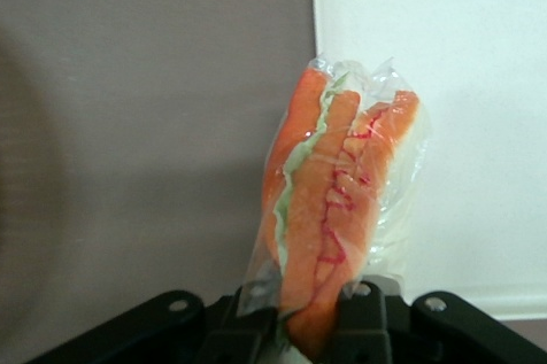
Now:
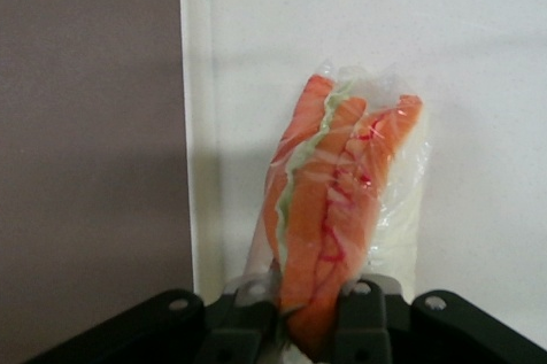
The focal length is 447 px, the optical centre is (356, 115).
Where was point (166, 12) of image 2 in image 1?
[297, 9]
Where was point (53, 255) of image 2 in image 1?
[212, 195]
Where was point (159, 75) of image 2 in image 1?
[292, 56]
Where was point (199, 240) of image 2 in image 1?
hidden
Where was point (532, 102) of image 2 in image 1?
out of view
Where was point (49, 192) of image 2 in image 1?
[209, 147]
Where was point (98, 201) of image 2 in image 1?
[246, 153]
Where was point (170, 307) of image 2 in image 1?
on the gripper
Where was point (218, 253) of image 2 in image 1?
hidden
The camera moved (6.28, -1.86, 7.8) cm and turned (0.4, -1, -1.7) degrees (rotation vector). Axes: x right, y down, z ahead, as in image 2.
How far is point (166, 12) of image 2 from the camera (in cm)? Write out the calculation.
Match in image 1: (297, 9)
Lens distortion: small
Corrected for the turn = (297, 9) rotated by (-0.4, 1, 1.7) degrees = (308, 11)
Shift in x = 308 - 166 = 142 px
Pixels from centre = 308 - 356 = -48 px
Depth = (focal length * move right - pixels from centre * move ahead) / shift = (447 * 6.28 - (-48) * 7.8) / 142 = (2807.16 - (-374.4)) / 142 = 3181.56 / 142 = 22.4 cm
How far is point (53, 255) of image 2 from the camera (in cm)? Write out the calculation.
Match in image 1: (212, 195)
Lens distortion: small
Corrected for the turn = (212, 195) rotated by (-0.4, 1, 1.7) degrees = (218, 194)
Shift in x = 218 - 53 = 165 px
Pixels from centre = 218 - 356 = -138 px
Depth = (focal length * move right - pixels from centre * move ahead) / shift = (447 * 6.28 - (-138) * 7.8) / 165 = (2807.16 - (-1076.4)) / 165 = 3883.56 / 165 = 23.5 cm
